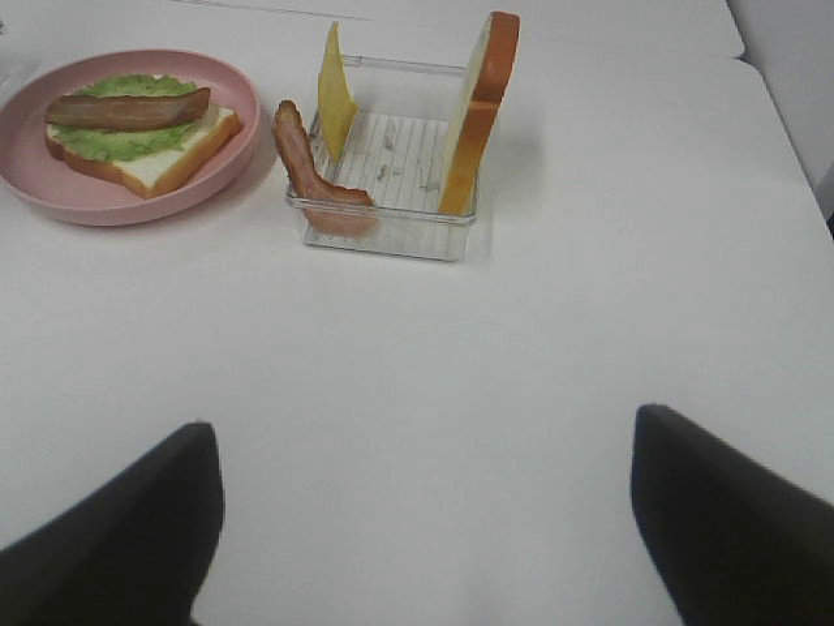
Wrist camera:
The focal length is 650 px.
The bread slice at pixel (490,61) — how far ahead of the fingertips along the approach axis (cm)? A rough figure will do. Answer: ~34 cm
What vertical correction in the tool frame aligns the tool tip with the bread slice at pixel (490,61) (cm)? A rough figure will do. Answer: up: 6 cm
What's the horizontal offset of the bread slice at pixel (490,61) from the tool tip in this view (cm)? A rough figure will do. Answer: right: 5 cm
